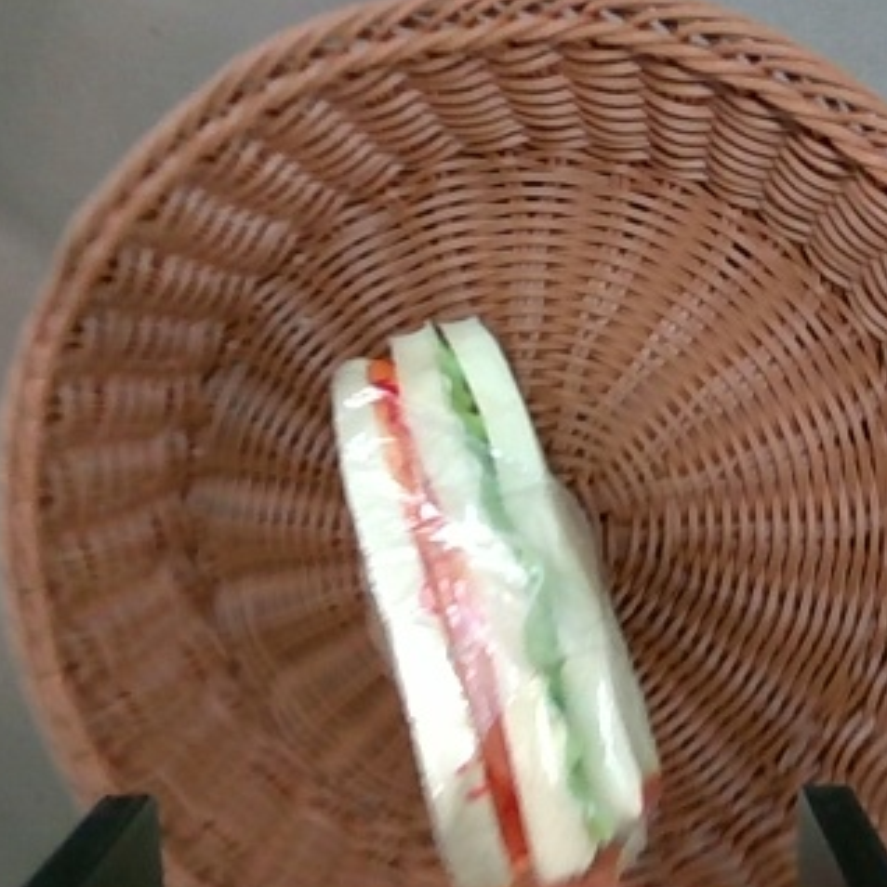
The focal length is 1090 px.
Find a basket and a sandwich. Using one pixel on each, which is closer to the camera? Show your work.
Basket: pixel (787, 352), depth ≈ 31.4 cm
Sandwich: pixel (528, 726), depth ≈ 23.0 cm
Depths: 23.0 < 31.4
Closer to the camera: sandwich
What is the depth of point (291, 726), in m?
0.343
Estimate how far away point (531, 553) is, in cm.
25.6
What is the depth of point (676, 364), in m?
0.315
